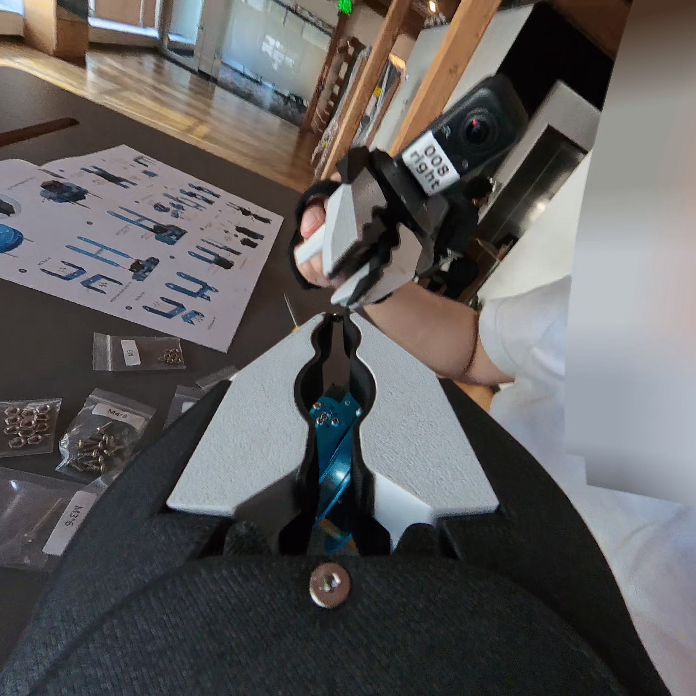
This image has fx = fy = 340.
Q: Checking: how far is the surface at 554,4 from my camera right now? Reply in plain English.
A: In camera coordinates, the surface at 554,4 has a depth of 3.87 m.
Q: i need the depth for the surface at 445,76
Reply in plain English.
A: The surface at 445,76 sits 2.23 m from the camera.
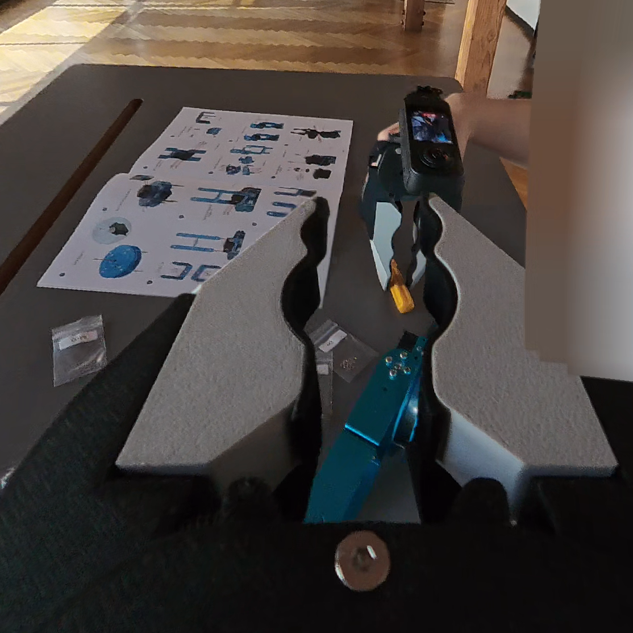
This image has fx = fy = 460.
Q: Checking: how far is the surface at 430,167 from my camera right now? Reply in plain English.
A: In camera coordinates, the surface at 430,167 has a depth of 0.31 m.
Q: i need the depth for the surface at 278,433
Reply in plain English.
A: The surface at 278,433 sits 0.07 m from the camera.
